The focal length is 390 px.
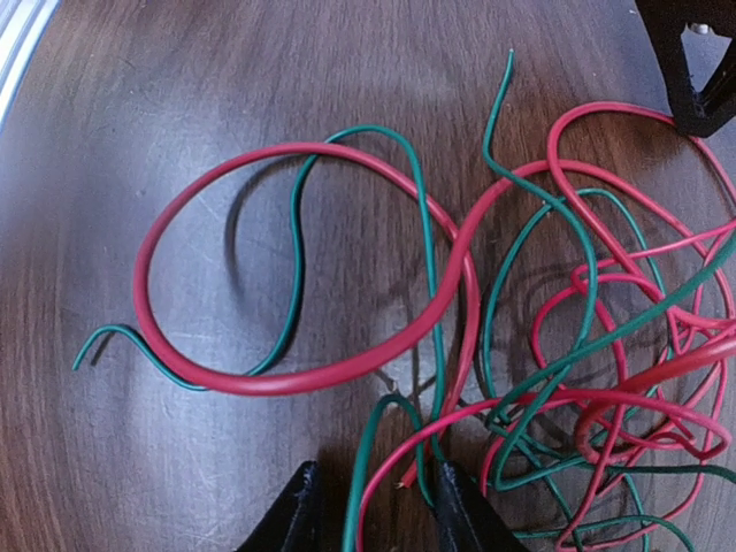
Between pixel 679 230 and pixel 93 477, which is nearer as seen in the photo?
pixel 93 477

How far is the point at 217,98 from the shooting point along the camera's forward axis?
0.11 m

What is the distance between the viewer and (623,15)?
12.9 centimetres

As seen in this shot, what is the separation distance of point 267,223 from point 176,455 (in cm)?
7.2

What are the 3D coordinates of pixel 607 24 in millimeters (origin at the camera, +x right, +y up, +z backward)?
(104, 110, -126)

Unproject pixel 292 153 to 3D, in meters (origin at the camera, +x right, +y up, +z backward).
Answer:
(-0.024, 0.035, -0.108)

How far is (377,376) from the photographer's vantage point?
0.10 m

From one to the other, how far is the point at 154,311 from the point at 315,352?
0.159 feet

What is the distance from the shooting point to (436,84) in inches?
4.52

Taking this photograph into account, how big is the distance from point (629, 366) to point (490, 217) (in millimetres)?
65

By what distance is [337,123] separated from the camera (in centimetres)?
11.1

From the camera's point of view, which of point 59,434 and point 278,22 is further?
point 278,22

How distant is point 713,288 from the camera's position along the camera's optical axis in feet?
0.35

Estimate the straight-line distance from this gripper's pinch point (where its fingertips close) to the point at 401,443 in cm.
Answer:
1.4

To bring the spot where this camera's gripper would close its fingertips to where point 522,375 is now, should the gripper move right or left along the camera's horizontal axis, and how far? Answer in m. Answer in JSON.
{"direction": "right", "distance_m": 0.040}

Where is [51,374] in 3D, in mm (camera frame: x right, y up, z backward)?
(-105, -33, -94)

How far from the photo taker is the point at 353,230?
4.15 inches

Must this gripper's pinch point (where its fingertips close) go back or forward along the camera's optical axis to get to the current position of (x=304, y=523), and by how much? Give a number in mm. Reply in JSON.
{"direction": "back", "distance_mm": 22}

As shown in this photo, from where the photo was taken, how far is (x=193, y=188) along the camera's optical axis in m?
0.10

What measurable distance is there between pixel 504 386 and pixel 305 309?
5.8 cm

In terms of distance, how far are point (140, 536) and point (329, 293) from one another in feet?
0.32

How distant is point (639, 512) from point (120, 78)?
0.789 feet

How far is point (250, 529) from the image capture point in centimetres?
9.0

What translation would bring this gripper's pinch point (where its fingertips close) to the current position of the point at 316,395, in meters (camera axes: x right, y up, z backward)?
(-0.016, 0.023, -0.006)
